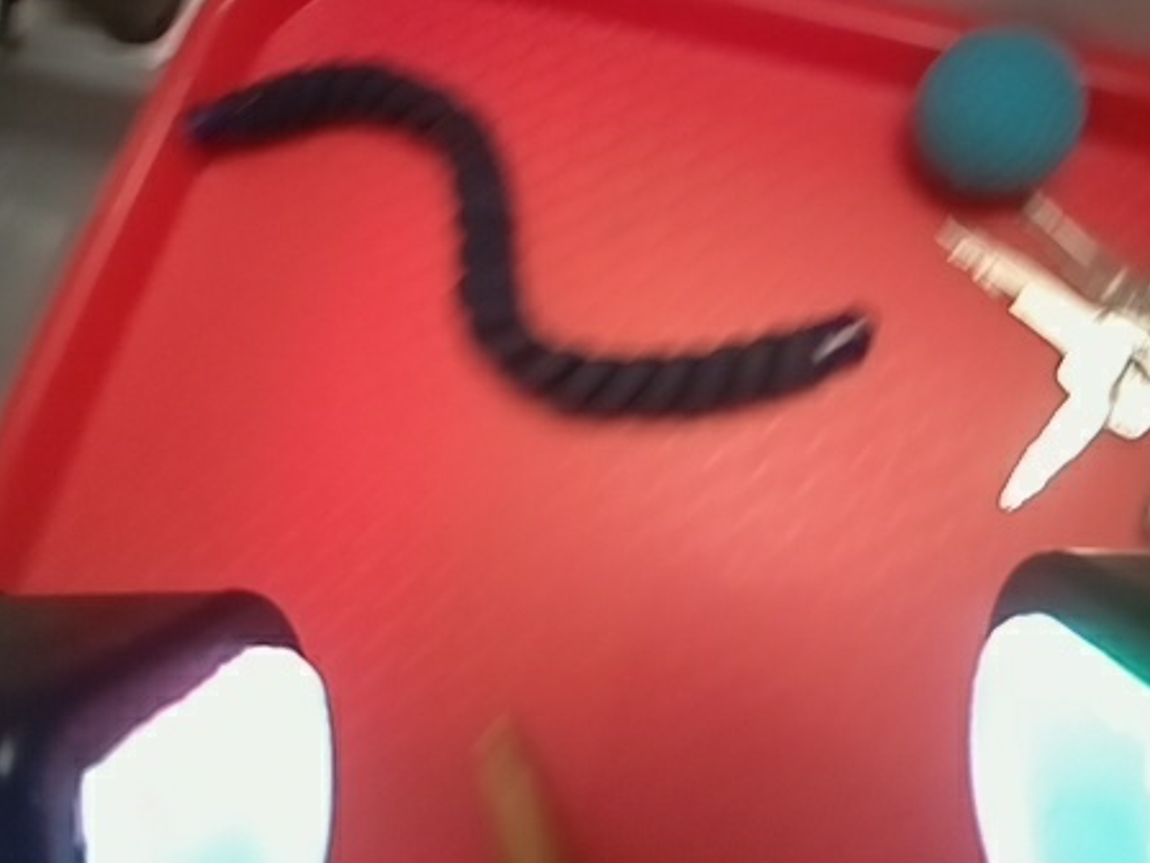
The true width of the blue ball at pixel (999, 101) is 40 mm.
